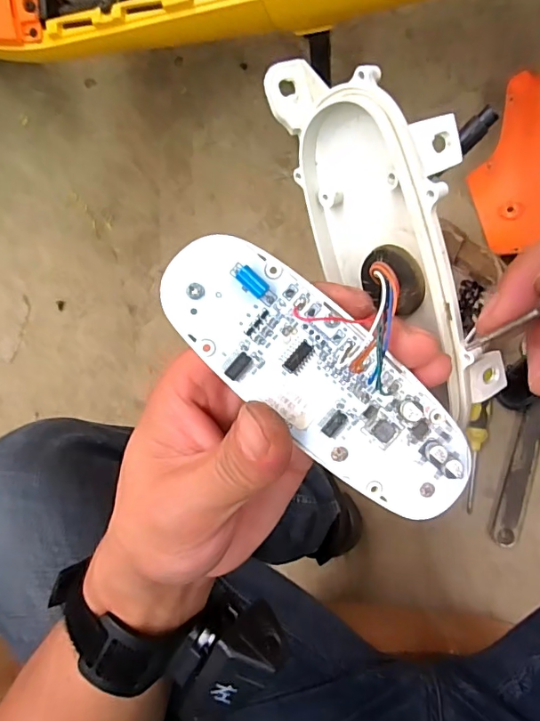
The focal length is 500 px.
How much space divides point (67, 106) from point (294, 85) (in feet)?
2.755

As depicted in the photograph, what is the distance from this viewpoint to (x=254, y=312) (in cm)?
15.5

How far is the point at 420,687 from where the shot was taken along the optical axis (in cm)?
37.9

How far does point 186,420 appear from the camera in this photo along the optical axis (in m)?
0.188

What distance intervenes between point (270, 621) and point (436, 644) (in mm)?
376

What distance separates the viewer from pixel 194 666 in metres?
0.239

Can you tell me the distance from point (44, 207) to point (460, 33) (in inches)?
27.84

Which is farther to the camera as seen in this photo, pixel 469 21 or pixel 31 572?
pixel 469 21

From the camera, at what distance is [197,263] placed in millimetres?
153

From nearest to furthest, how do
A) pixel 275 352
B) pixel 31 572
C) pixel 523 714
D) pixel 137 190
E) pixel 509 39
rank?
1. pixel 275 352
2. pixel 31 572
3. pixel 523 714
4. pixel 509 39
5. pixel 137 190

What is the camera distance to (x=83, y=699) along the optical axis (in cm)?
24.5

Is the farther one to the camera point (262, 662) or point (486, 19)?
point (486, 19)

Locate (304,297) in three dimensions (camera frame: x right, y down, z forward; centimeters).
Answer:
(1.1, -1.9, 15.4)

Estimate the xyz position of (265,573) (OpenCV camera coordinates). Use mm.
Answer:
(-2, 180, 416)

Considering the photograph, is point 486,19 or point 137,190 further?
point 137,190

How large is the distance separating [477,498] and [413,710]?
1.166 ft

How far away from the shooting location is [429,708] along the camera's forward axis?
14.25 inches

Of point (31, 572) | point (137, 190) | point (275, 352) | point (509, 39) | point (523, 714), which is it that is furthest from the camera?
point (137, 190)

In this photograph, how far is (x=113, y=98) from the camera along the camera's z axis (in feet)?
2.822

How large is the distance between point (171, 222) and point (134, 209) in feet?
0.241

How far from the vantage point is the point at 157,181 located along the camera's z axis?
0.828m

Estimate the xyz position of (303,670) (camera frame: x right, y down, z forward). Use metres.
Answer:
(0.026, 0.231, 0.364)

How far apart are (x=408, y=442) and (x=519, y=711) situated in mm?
333
